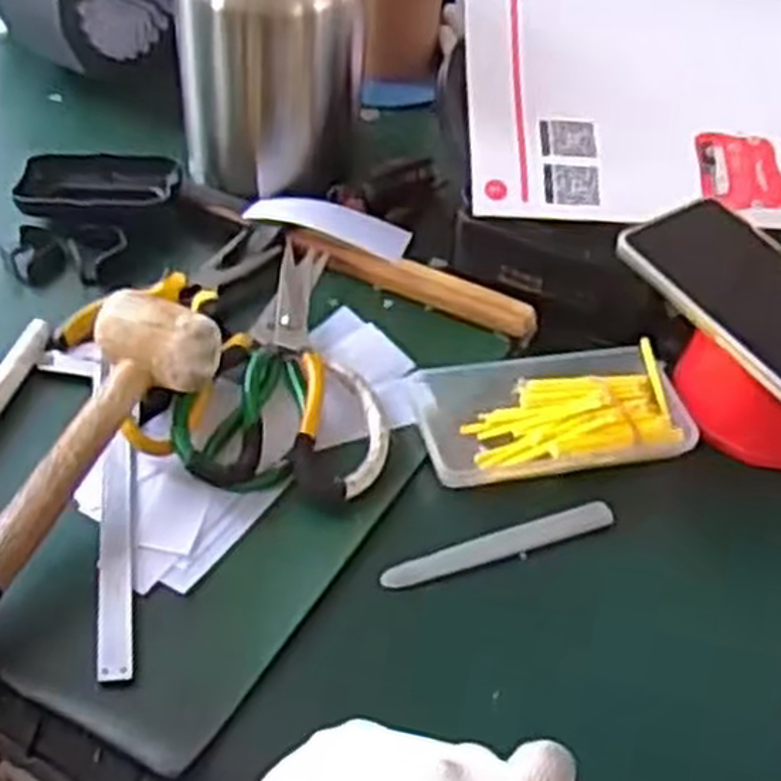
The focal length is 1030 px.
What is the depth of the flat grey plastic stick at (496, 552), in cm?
54.6
